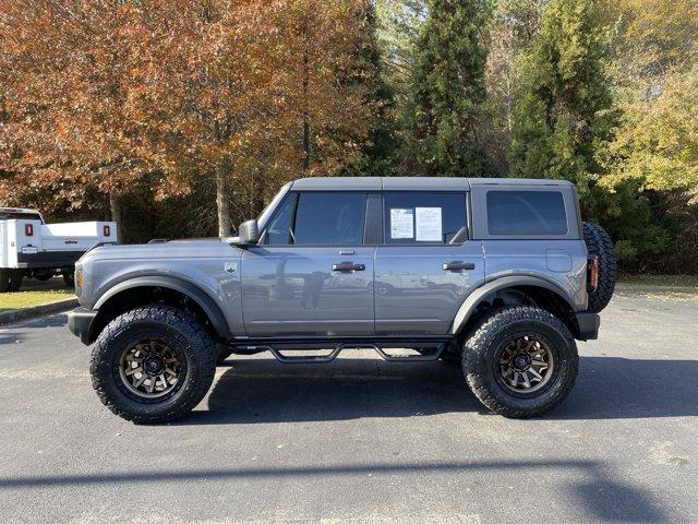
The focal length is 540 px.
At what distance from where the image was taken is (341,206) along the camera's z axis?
4.77 metres

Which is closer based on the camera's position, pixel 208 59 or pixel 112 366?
pixel 112 366

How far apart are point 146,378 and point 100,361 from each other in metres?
0.39

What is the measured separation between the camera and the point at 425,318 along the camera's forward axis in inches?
182

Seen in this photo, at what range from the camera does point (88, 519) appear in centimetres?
300

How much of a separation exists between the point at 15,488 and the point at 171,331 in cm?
151

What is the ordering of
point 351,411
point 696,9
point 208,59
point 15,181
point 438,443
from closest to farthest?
point 438,443, point 351,411, point 208,59, point 15,181, point 696,9

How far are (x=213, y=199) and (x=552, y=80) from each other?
38.0 feet

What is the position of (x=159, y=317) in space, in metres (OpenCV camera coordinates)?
(-1.57, 0.46, 4.46)

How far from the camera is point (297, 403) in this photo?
197 inches

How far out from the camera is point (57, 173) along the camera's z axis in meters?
13.2

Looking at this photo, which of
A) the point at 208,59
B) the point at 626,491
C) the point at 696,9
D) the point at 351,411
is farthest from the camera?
the point at 696,9

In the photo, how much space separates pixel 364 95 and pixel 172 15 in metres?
6.67

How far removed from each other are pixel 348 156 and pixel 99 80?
20.8 ft

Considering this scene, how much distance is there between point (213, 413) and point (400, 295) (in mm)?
1951

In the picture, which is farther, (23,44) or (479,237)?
(23,44)

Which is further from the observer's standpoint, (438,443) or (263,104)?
(263,104)

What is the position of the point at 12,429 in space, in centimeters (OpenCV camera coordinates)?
(-272, 135, 434)

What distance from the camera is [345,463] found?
3697 millimetres

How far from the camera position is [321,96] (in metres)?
12.0

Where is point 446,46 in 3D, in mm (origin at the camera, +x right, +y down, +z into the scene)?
(3193, -7047, 17562)

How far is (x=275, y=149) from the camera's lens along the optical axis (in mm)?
12383

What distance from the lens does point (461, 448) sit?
3949 millimetres
